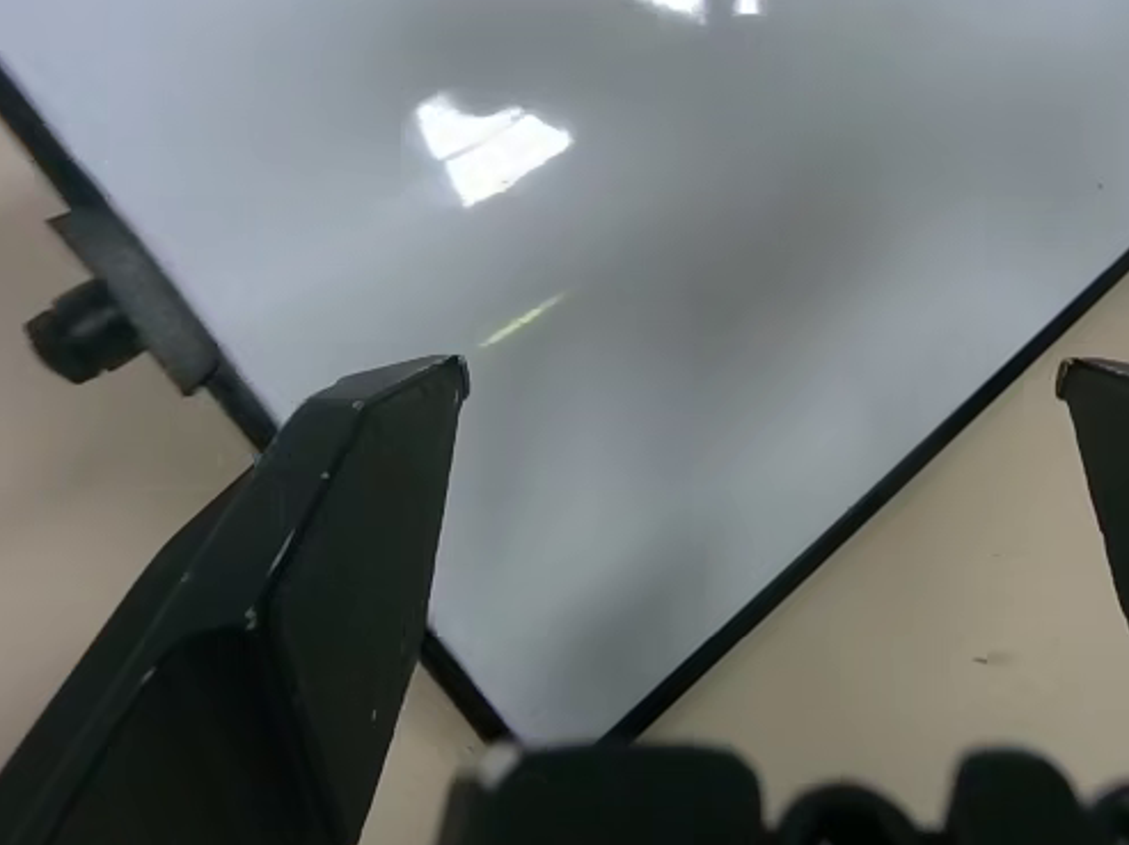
### Could you tell me whether the small knob at (76, 328) would fit into a gap 0.03 m wide? Write 1 for yes and 0 for no.
1

